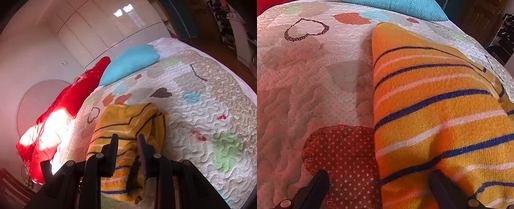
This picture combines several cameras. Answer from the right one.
- Tell me how far into the scene the quilt at x=268, y=112 sits, measured from the camera.
- Approximately 13.6 cm.
- What's the camera depth reading for the point at x=348, y=11?
- It's roughly 38.2 cm from the lens.
- Guess how far the point at x=350, y=74 is from the lens.
- Somewhere near 20.2 cm.
- is the point at x=361, y=26 nearer to camera compared to the point at x=453, y=18
Answer yes or no.
- Yes
- I'm checking: the point at x=287, y=55 further than 50 cm from the camera? Answer yes or no.
- No
